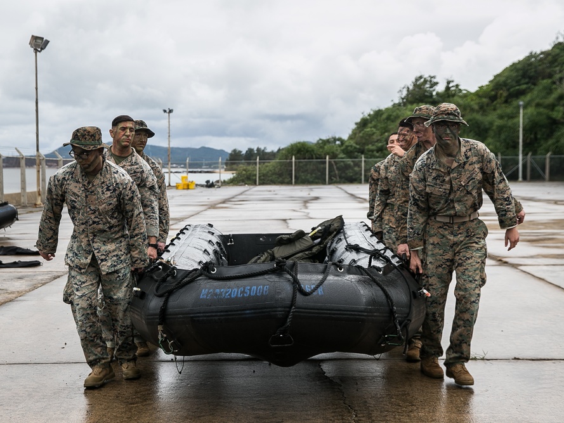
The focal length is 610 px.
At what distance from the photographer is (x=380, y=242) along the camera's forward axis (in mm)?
5215

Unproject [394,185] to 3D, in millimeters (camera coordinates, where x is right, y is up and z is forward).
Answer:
(1061, 244, 5719)

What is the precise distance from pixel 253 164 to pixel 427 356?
4288 cm

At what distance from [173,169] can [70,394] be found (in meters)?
45.2

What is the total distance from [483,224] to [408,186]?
1.21 m

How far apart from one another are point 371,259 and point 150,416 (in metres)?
1.83

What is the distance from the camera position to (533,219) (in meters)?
15.4

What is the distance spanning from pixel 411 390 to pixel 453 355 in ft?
1.37

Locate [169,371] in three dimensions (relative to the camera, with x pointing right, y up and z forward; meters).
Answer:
(-0.86, -1.22, 4.65)

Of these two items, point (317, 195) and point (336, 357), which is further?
point (317, 195)

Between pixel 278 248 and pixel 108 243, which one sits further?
pixel 278 248

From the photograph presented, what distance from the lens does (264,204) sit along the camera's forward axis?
2220 centimetres

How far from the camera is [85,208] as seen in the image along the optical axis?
4.22 meters

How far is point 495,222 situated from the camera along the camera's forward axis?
578 inches

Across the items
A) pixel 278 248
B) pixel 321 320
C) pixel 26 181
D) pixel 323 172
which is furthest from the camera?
pixel 323 172

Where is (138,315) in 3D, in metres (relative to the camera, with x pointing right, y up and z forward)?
(-0.95, -0.69, 4.05)

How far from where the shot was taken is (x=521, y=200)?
23286mm

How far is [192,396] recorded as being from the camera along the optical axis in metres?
4.13

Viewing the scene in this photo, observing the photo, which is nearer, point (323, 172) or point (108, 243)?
point (108, 243)

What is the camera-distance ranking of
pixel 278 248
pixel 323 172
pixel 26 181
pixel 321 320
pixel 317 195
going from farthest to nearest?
pixel 323 172 → pixel 317 195 → pixel 26 181 → pixel 278 248 → pixel 321 320

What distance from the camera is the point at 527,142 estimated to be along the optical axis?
155 ft

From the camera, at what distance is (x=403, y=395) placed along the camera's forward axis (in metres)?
4.08

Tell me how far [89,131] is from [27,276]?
16.8ft
